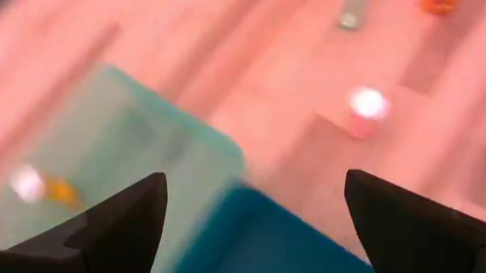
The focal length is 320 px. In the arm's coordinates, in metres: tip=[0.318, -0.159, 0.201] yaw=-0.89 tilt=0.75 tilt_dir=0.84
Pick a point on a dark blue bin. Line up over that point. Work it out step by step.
Dark blue bin: pixel (271, 255)
Where the gripper would land: (269, 235)
Error right in the picture ≈ 0.002 m
Error up in the picture ≈ -0.018 m
Picture right, in the arm's axes = (cos(yaw), sin(yaw)) = (cos(-0.89), sin(-0.89)) = (0.629, -0.777)
Picture up, in the arm's axes = (-sin(yaw), cos(yaw)) = (0.777, 0.629)
Move = error right * picture right + error up * picture up = 0.002 * (0.629, -0.777) + (-0.018) * (0.777, 0.629) = (-0.013, -0.013) m
Target = tip + move = (0.318, -0.159) + (-0.013, -0.013) = (0.305, -0.172) m
Distance to move = sqrt((-0.013)^2 + (-0.013)^2) = 0.018 m
Lined up before moving (within 0.02 m)? 0.018 < 0.02, so yes
